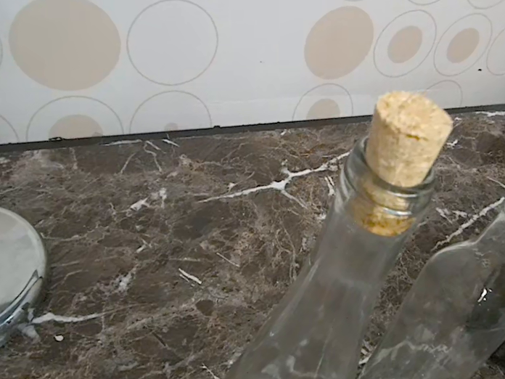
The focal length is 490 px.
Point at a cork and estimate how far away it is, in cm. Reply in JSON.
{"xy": [411, 128], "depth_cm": 13.2}
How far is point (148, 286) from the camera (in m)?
0.46
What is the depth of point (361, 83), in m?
0.73
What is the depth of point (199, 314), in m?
0.45
